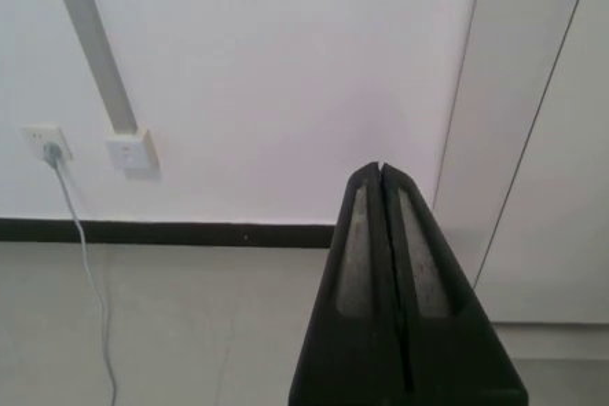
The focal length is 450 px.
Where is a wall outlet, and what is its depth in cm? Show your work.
Location: (129, 146)
Opposite edges: (111, 156), (153, 148)
Size in pixels = √((153 - 111)² + (156 - 148)²) = 43 px
True size ≈ 6.4 cm
Depth = focal length × true size / size in pixels = 450 × 6.4 / 43 = 67.0 cm
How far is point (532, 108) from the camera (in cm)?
38.3
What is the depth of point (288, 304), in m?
0.752
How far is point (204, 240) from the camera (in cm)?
80.0
